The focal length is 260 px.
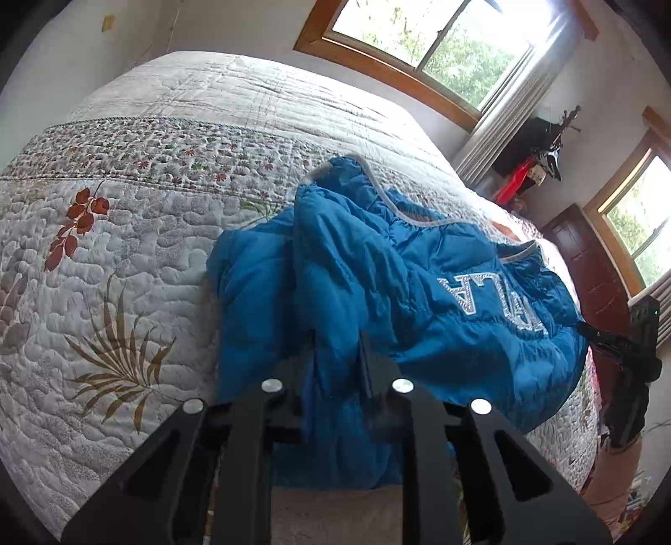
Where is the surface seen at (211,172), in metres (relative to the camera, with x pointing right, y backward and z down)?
(-0.144, -0.255, -0.119)

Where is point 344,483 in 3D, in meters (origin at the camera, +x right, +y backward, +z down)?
(0.004, -0.105, 0.110)

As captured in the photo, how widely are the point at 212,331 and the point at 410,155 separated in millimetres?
552

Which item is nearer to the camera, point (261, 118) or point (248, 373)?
point (248, 373)

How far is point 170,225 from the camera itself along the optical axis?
199 mm

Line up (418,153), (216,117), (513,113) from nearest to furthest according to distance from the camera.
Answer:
(216,117) → (418,153) → (513,113)

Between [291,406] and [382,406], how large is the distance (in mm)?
28

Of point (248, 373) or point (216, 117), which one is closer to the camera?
point (248, 373)

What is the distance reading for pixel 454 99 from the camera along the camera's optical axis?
58.86 inches

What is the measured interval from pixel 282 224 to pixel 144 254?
12.5 cm

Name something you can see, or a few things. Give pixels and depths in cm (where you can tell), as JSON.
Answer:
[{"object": "dark door", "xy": [587, 268]}, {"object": "blue puffy jacket", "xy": [378, 277], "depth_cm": 14.4}, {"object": "floral quilt", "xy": [105, 260]}]

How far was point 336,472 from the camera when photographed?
10.3cm

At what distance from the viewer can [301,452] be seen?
102 millimetres

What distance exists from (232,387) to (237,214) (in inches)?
6.85

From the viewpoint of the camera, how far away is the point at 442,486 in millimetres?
39

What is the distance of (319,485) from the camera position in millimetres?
105

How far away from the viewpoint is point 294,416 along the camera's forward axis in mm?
66

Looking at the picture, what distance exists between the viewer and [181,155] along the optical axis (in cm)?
24.9
